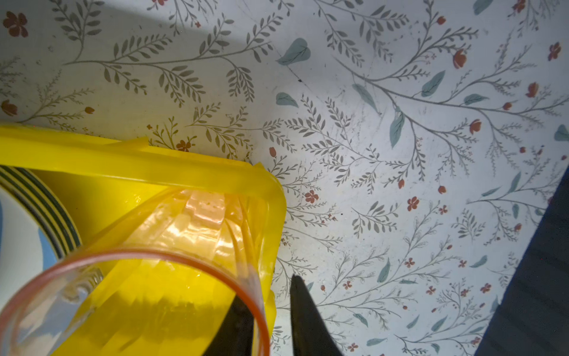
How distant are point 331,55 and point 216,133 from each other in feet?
0.42

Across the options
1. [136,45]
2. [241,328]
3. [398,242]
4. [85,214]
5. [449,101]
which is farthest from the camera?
[398,242]

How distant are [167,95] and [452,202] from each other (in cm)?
34.0

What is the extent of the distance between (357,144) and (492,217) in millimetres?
223

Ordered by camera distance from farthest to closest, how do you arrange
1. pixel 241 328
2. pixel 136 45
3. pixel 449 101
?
pixel 449 101
pixel 136 45
pixel 241 328

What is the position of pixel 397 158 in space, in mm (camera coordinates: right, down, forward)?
(139, -15, 223)

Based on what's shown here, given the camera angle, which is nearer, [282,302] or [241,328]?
[241,328]

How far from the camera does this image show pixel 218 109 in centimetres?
18.5

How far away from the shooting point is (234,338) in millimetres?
61

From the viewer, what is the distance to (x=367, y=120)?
20.8 cm

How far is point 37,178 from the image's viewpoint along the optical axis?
152 mm

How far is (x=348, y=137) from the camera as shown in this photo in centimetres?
20.9

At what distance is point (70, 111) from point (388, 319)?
428 millimetres

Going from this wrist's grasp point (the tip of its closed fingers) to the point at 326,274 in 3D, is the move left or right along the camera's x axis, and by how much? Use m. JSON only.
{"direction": "right", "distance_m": 0.066}

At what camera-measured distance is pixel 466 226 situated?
26.0cm

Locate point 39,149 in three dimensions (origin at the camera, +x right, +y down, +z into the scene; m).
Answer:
(-0.103, -0.010, 0.088)

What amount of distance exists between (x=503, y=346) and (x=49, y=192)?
0.64m

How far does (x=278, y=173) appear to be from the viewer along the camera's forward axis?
0.21 m

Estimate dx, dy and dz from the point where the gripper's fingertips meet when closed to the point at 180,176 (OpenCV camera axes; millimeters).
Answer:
(-45, -49, 5)

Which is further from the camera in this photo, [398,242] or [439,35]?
[398,242]

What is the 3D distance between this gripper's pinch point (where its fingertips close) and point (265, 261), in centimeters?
2.4

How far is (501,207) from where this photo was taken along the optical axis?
26.1cm

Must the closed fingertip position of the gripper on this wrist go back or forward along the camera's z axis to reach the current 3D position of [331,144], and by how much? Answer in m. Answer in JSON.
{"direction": "forward", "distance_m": 0.114}

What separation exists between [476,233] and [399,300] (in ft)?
0.43

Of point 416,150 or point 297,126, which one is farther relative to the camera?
point 416,150

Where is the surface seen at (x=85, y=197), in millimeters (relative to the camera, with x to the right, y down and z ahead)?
(-172, 21, 181)

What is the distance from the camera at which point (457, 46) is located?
202 mm
